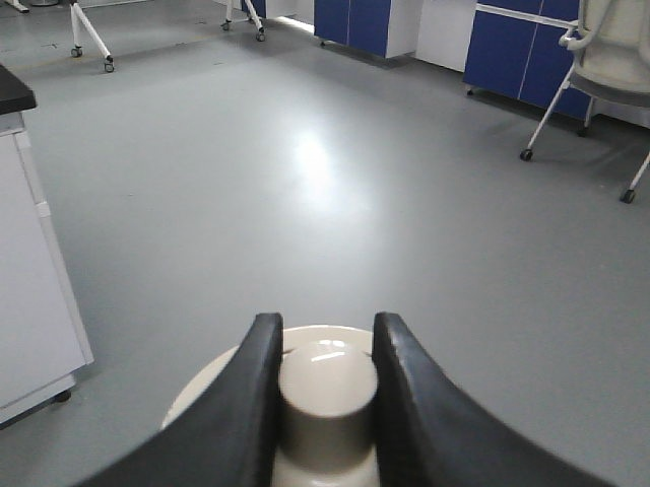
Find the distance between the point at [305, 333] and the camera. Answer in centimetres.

11.8 centimetres.

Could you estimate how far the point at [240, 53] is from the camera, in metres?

3.948 metres.

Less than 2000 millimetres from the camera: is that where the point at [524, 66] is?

No.

